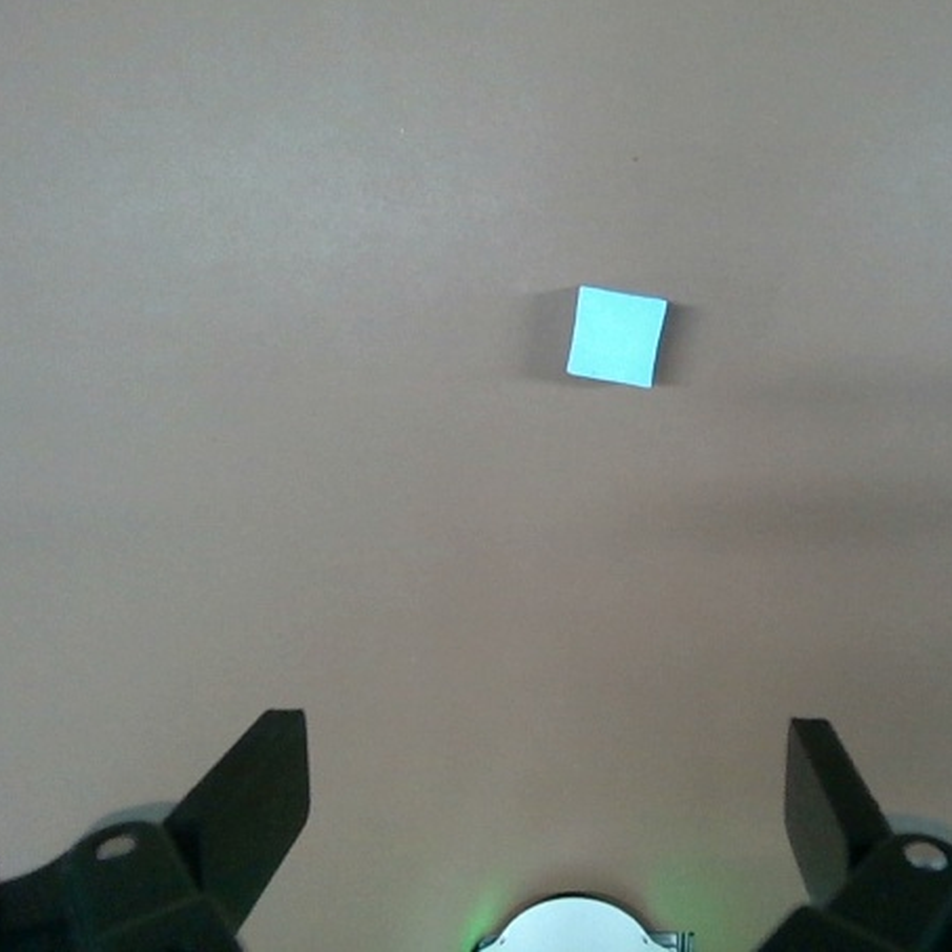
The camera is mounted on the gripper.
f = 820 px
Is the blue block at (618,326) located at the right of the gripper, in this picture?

Yes

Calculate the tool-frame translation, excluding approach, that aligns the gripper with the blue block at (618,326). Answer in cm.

2.3 right; 11.5 up

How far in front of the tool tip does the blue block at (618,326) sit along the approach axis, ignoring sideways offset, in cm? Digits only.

39.8

